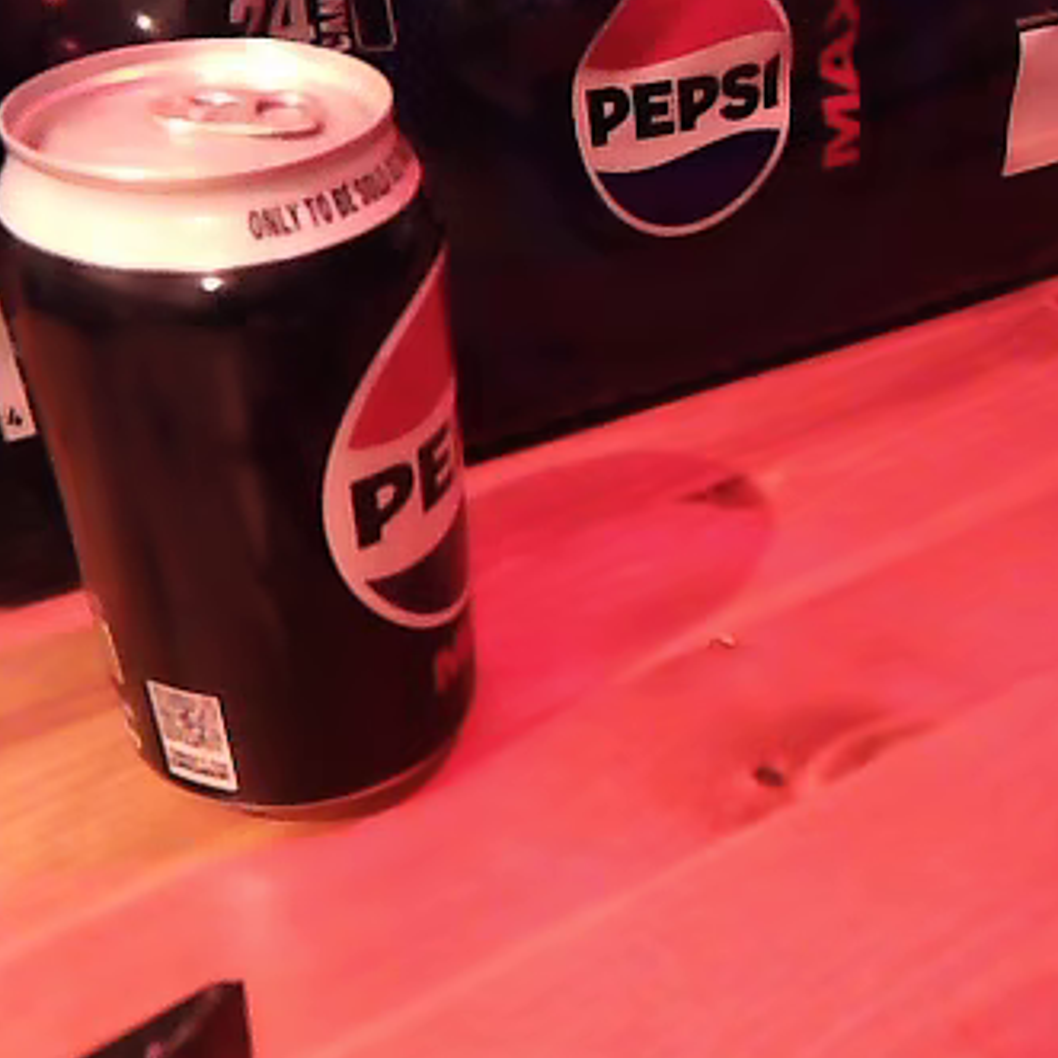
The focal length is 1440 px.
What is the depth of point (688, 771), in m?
0.268
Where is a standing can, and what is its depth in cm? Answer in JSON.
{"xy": [234, 445], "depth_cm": 20.3}
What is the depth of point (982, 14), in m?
0.358
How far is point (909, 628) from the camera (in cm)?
30.0
